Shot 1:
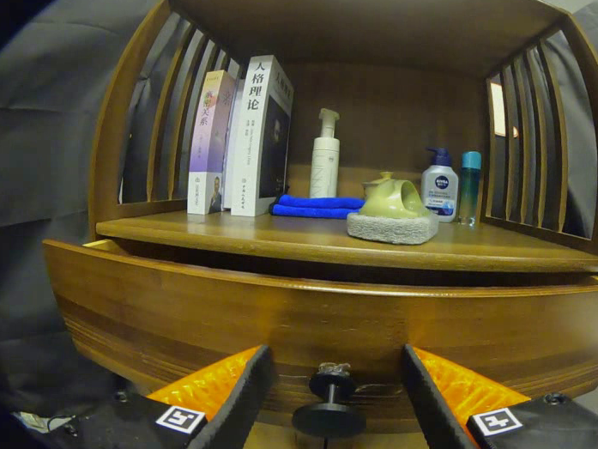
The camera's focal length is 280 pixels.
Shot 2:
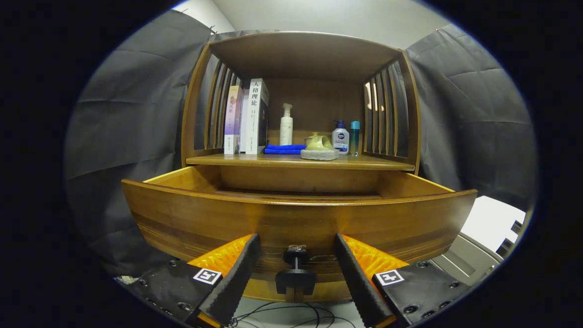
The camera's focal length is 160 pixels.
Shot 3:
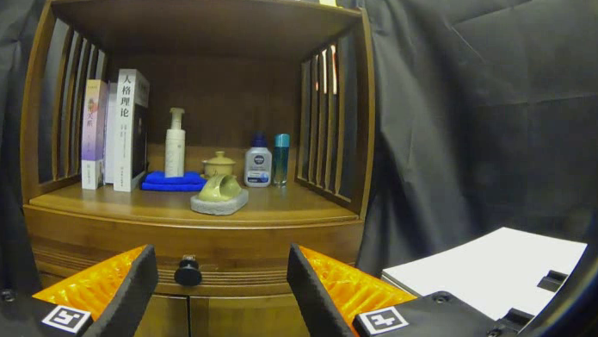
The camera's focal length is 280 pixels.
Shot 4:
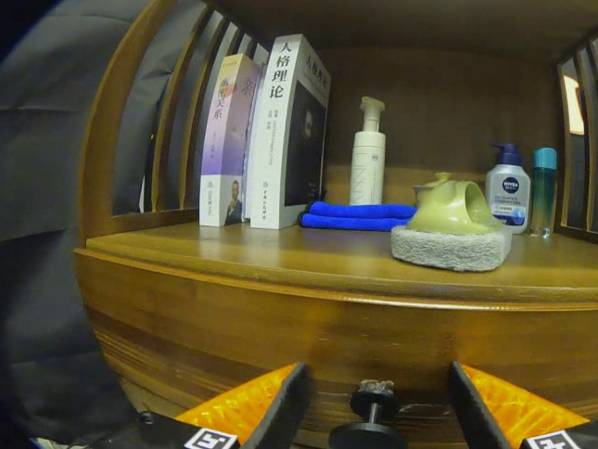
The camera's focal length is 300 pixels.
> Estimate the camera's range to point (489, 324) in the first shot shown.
4.7 in
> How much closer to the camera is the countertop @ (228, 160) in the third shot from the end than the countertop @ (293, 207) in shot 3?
7.0 in
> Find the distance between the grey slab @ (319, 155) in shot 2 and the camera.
13.0 in
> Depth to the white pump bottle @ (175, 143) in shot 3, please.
22.3 in
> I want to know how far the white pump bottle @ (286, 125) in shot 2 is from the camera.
21.4 in
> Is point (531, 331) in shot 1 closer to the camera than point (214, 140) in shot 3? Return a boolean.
True
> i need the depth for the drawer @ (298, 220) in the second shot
5.3 in
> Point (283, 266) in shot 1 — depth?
8.2 in
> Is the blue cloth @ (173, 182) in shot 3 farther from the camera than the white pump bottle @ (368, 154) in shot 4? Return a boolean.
True
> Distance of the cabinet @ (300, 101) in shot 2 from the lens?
24.7 in
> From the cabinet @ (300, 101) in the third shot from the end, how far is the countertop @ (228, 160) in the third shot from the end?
17.8 in
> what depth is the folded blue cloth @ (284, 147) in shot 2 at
19.5 in
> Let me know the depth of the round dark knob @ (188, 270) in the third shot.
12.5 in
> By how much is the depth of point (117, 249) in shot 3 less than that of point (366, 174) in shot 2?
4.6 in
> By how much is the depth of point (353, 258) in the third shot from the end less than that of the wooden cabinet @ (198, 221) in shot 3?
11.0 in
